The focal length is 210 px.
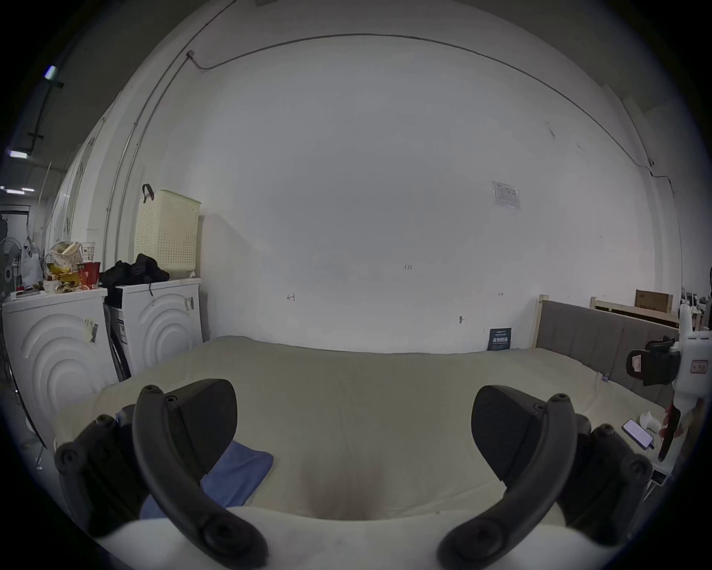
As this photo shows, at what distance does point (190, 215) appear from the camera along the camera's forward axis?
3.247 ft

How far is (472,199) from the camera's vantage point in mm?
1065

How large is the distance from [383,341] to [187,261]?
1285 millimetres

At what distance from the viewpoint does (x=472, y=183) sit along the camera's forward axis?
1.055m

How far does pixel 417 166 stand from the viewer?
3.499ft

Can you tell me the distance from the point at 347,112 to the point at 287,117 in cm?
40.8

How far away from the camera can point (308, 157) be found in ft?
3.578

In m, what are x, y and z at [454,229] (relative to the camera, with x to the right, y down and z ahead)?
(0.557, -0.323, 1.087)

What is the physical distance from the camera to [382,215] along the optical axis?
1101 mm

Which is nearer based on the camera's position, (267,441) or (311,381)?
(267,441)

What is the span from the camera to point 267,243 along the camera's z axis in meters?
1.145

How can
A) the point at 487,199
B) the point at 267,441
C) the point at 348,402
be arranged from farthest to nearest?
the point at 487,199, the point at 348,402, the point at 267,441

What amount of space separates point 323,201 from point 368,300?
1.995 feet

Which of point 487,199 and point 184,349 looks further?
point 487,199

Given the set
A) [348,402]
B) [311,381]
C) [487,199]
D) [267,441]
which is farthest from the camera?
[487,199]

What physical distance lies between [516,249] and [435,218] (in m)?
0.593

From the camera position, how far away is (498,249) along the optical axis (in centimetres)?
107.8

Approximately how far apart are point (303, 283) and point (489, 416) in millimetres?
1141

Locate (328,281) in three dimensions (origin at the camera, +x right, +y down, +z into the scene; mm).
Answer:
(-156, -25, 1143)

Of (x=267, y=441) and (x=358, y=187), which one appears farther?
(x=358, y=187)

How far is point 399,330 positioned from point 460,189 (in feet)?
2.943

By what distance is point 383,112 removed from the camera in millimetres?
1042

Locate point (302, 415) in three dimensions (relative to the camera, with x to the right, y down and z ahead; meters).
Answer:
(-0.157, 0.376, 0.526)
